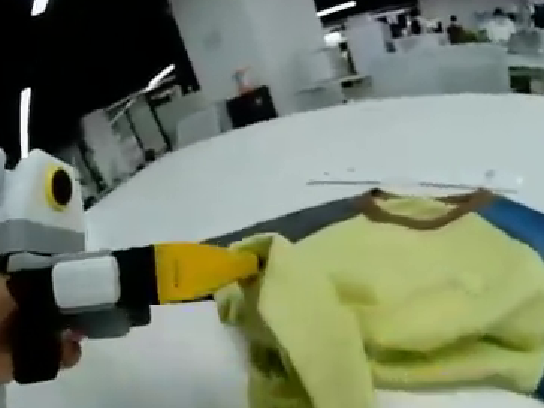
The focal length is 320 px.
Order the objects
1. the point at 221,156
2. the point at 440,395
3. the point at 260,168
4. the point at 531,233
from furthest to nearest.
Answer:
the point at 221,156
the point at 260,168
the point at 531,233
the point at 440,395

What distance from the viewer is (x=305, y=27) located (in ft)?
9.496

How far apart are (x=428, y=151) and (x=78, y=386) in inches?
21.39

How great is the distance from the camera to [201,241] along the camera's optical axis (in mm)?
430

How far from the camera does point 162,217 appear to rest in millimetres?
639

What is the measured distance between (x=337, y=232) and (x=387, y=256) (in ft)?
0.238

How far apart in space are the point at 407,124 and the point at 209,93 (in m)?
2.938

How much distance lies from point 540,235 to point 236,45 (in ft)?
9.852

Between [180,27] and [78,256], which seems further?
[180,27]

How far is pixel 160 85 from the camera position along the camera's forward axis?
17.019 ft

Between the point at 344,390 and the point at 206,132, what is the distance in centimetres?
170.1

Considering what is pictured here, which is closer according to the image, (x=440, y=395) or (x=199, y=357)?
(x=440, y=395)

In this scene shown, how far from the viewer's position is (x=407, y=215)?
0.281 meters

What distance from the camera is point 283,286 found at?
0.129 meters

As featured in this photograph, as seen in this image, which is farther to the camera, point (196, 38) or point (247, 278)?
point (196, 38)

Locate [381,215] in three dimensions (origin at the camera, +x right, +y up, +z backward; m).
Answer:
(0.106, -0.010, -0.296)

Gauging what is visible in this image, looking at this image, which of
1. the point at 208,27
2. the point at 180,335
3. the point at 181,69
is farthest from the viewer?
the point at 181,69

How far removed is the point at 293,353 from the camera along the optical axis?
0.112 metres

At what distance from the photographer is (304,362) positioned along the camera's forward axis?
0.112m

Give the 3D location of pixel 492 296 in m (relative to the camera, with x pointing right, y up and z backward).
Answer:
(0.121, -0.047, -0.139)

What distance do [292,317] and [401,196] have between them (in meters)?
0.247

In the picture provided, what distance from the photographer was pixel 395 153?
18.00 inches

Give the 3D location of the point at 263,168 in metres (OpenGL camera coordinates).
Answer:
(-0.018, 0.073, -0.643)
